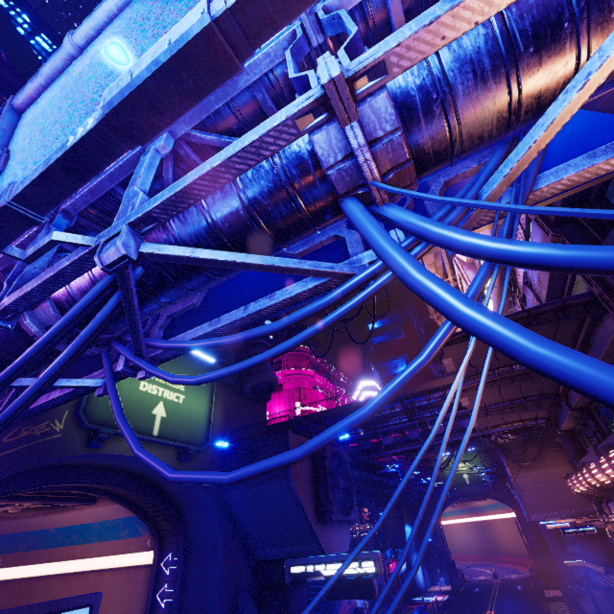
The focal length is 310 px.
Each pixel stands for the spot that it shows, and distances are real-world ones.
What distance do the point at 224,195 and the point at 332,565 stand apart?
61.4 feet

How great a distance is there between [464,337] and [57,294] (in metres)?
10.0

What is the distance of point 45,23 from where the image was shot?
70812mm

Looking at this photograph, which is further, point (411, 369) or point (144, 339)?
point (144, 339)

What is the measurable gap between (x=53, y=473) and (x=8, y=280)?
14262mm

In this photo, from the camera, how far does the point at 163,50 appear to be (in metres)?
1.86

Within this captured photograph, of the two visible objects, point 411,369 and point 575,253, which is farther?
point 411,369

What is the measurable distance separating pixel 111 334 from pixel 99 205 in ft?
8.24

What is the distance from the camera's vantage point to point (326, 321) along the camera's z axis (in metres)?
3.16

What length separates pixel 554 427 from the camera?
60.5ft

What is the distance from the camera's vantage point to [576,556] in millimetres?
42625

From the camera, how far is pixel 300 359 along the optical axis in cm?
5669

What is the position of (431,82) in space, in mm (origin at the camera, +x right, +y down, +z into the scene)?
(1046, -1886, 2584)

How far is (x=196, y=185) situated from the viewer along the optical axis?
2.81m

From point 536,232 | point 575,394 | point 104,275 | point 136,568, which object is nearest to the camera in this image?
point 104,275

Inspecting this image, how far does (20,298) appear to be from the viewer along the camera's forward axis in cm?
378

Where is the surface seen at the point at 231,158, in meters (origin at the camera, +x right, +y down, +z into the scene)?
(-0.65, -1.28, 2.64)

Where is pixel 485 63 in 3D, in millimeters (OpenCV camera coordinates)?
(1433, -1948, 2459)

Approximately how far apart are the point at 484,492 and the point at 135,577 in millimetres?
56441

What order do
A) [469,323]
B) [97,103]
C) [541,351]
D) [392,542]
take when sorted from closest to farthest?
[541,351]
[469,323]
[97,103]
[392,542]

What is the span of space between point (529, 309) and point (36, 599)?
33.7 m

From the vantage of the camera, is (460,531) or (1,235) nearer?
(1,235)

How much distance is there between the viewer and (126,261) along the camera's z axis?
9.87 feet
